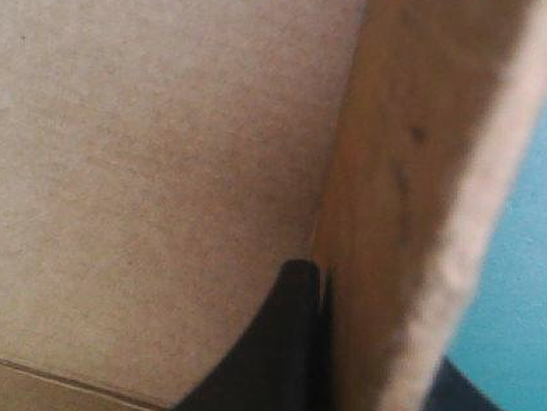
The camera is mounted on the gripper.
Q1. What's the distance to point (404, 407) from the camera position? (Unit: metres) Roughly is fine. Just the number.
A1. 0.08

Q2. Guess how far point (242, 377) is from the lens. (Unit: metres) Roughly is fine. Just the number.
A2. 0.08

Q3. Would you say point (413, 402) or point (480, 349) is farther from the camera?
A3. point (480, 349)

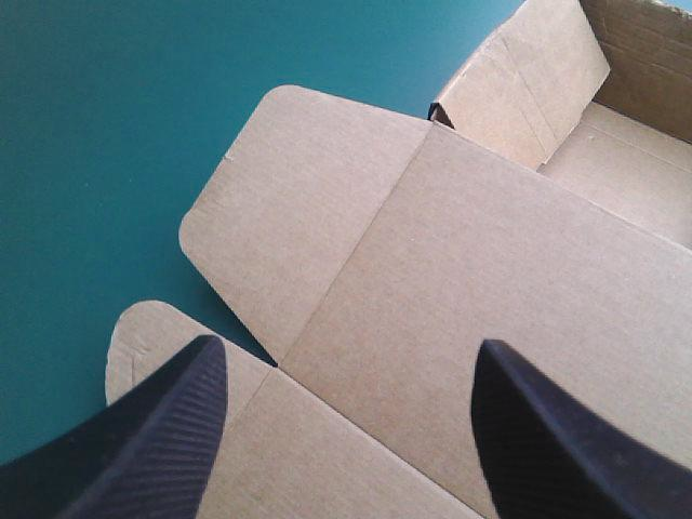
Q4. What's the distance to point (423, 134) from the camera position? (Unit: metres) Roughly is fine. Just the number.
A4. 0.31

Q5. Guess how far point (683, 171) is from the lens. (Unit: metres) Roughly is fine. Just the number.
A5. 0.44

Q6. Would you say point (168, 270) or point (197, 29) is farther from the camera?
A6. point (197, 29)

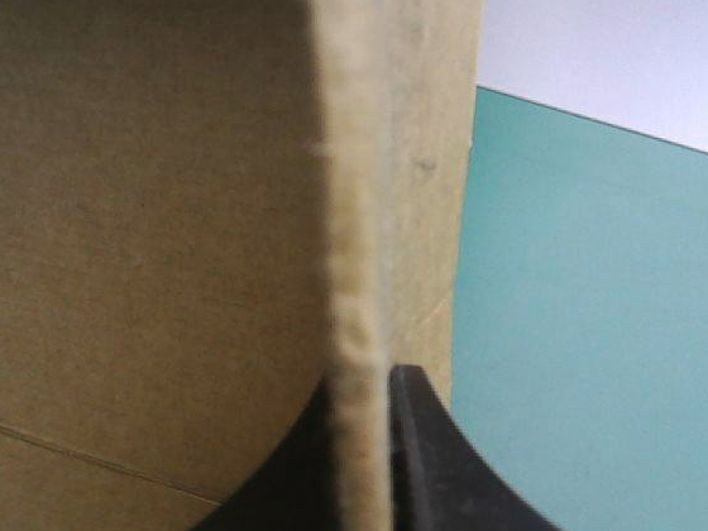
Q7. What's the distance to point (564, 13) from the camera position? (Unit: metres) Roughly is fine. Just the number.
A7. 0.48

Q8. Guess how far point (665, 109) is from the lens. (Unit: metres) Roughly is fine. Just the number.
A8. 0.46

Q9. Would you say point (500, 515) or point (563, 199) is farther from the camera?
A9. point (563, 199)

